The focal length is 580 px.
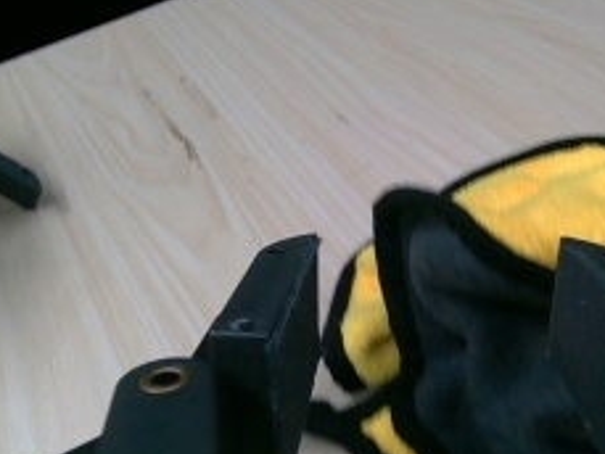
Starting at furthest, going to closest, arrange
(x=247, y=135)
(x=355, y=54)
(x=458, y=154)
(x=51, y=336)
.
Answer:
(x=355, y=54) → (x=247, y=135) → (x=458, y=154) → (x=51, y=336)

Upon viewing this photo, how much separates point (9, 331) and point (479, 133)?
245mm

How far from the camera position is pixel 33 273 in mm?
294

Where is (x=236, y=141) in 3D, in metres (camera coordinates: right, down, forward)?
(-0.036, -0.048, 0.333)

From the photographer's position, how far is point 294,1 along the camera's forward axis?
0.441 m

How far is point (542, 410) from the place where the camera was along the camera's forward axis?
15.1 centimetres

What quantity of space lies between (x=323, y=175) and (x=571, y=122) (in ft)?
0.445

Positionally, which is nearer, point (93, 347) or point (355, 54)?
point (93, 347)

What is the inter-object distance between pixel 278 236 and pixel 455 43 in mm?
186

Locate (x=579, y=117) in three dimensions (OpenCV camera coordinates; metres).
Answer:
(0.149, -0.059, 0.293)

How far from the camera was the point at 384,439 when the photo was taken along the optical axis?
18.6cm

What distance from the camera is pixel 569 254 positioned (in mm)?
88

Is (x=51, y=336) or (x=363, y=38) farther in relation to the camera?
(x=363, y=38)

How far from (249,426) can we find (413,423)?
0.393 feet

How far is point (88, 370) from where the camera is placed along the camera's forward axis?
0.248 m

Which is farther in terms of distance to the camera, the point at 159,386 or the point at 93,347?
the point at 93,347

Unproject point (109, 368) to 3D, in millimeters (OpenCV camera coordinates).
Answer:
(-78, 58, 247)

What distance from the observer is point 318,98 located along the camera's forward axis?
1.137 ft

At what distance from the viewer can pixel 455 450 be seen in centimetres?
16.9

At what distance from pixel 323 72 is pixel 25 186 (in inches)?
7.07

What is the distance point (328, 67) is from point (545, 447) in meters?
0.277

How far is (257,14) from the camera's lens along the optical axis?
43.7 cm

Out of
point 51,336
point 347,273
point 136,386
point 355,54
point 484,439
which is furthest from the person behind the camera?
point 355,54
